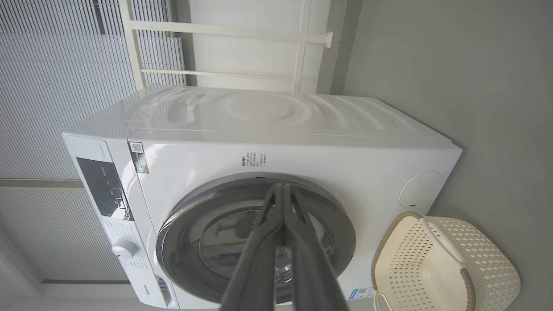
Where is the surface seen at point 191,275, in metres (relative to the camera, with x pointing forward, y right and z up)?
(0.543, -0.222, -0.314)

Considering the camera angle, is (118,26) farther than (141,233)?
Yes

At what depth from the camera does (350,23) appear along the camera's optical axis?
105.7 centimetres

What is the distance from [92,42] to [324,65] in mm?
1235

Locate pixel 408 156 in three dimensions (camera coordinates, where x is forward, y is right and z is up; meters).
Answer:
(0.468, 0.284, -0.003)

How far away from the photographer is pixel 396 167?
1.559 feet

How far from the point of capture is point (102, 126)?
43.6 centimetres

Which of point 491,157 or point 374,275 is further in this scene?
point 374,275

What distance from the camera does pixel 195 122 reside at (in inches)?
19.45

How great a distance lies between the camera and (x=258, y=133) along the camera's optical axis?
472mm

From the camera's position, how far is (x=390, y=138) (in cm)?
50.4

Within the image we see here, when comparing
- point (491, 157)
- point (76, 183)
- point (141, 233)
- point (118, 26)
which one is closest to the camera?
point (491, 157)

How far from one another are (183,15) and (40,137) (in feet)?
3.904

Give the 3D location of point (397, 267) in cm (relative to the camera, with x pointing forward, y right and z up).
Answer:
(57.0, 33.1, -30.7)

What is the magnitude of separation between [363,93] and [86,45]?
141.6 cm

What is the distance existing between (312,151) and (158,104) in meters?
0.424

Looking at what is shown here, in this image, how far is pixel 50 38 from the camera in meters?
1.113

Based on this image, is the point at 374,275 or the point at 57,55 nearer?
the point at 374,275

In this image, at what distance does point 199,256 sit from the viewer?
1.767 feet

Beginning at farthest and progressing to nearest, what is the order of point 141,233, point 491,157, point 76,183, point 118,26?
1. point 76,183
2. point 118,26
3. point 141,233
4. point 491,157

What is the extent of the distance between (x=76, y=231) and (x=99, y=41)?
147.9 centimetres

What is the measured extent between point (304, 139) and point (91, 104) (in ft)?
4.691

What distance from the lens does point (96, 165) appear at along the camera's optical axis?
1.401 feet
